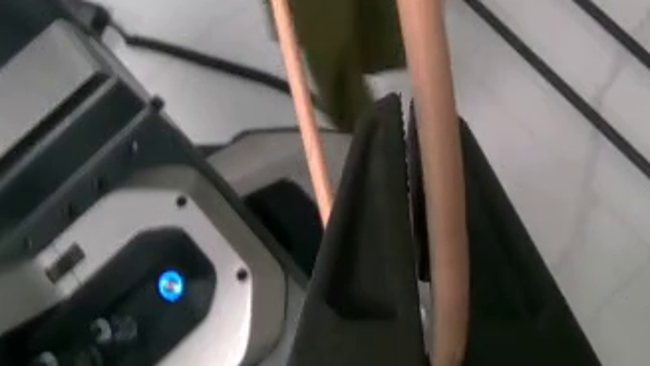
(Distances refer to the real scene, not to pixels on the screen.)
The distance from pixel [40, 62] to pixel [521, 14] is 910 millimetres.
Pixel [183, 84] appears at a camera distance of 1193 millimetres.
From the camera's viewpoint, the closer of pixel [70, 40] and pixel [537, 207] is pixel [70, 40].
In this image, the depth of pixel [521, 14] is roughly 1127 millimetres.
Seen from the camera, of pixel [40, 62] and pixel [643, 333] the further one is pixel [643, 333].
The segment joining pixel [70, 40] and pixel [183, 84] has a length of 773 millimetres.
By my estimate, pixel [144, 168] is 432 millimetres from the camera.
